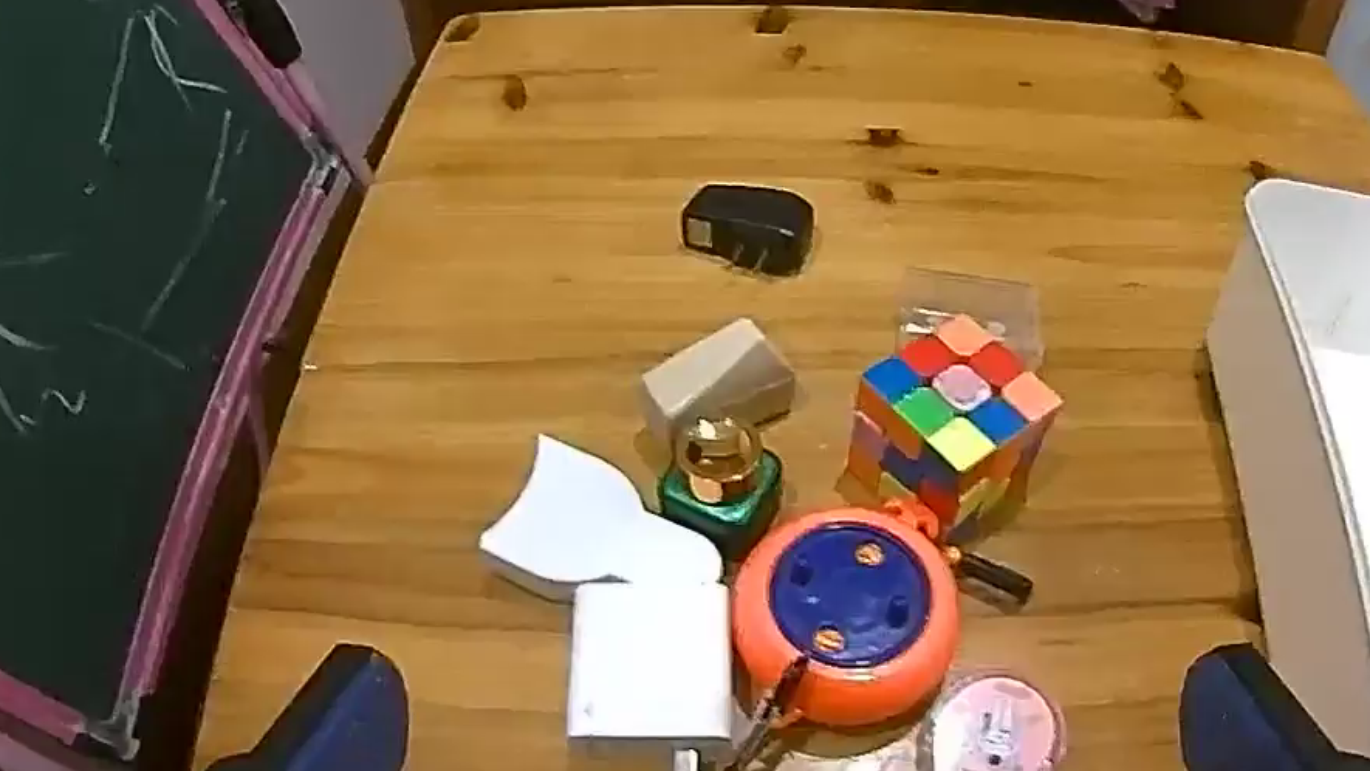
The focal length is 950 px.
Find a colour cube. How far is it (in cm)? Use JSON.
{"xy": [949, 421], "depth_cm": 33.6}
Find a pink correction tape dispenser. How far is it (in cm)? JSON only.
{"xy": [993, 743], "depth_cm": 30.0}
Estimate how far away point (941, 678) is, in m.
0.312
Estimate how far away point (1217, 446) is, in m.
0.401
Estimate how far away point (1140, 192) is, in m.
0.513
